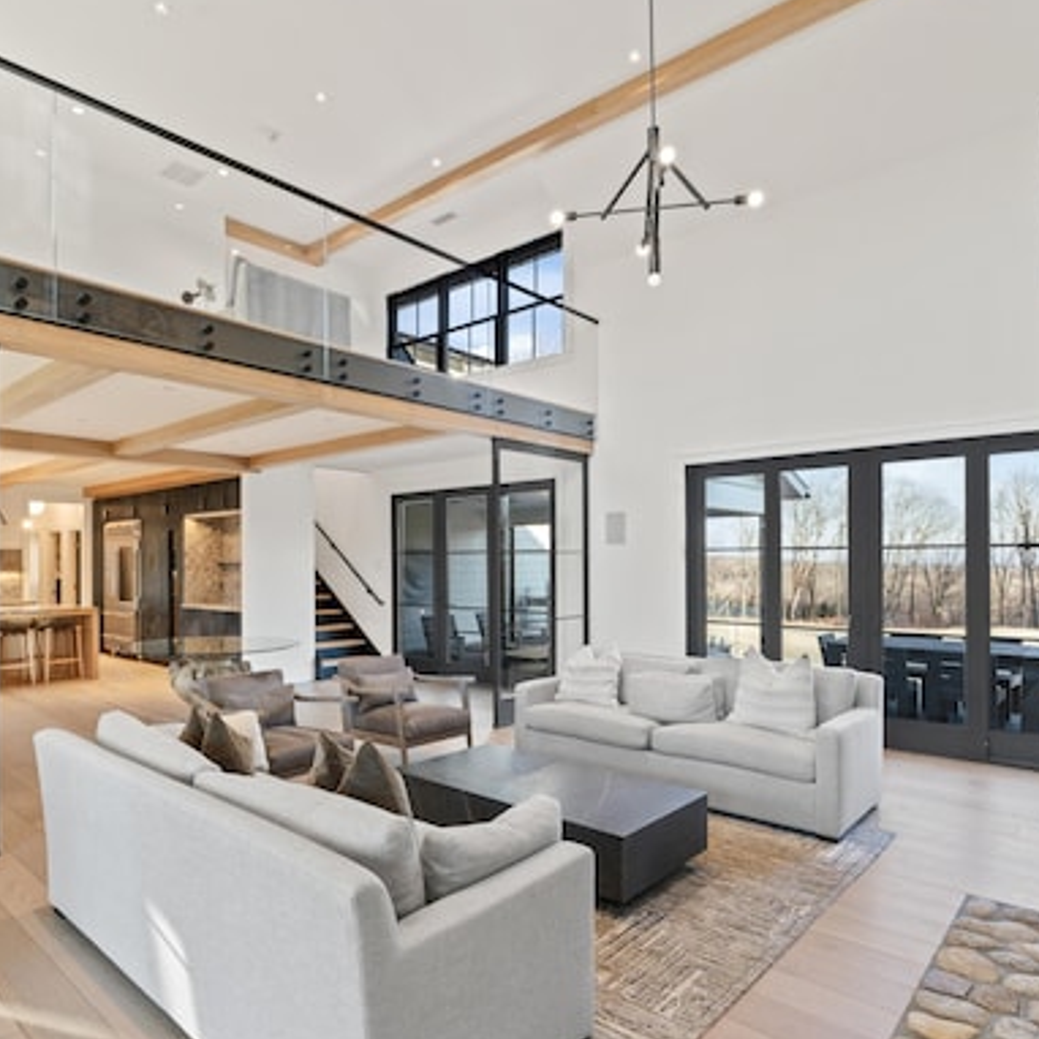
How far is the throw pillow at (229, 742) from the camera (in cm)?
279.9
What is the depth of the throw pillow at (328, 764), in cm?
251.4
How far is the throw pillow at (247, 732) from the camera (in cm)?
367.0
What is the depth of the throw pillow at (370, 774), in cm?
228.7
